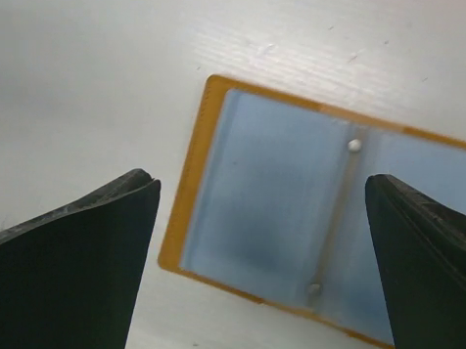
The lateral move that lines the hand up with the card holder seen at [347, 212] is 4.0 cm to the right.
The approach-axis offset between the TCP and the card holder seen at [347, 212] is 1.9 cm.
